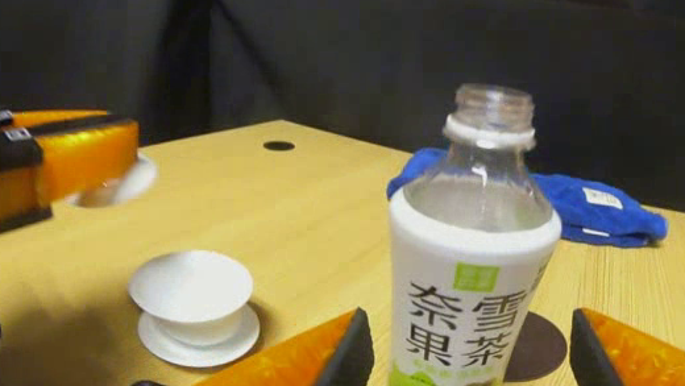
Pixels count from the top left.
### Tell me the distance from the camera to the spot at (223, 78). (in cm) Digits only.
100.4

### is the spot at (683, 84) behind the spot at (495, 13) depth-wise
No

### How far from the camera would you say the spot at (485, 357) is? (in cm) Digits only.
13.5

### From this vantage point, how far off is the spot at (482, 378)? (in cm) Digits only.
14.2

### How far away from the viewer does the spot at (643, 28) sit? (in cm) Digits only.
38.4

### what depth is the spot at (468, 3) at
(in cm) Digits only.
53.7

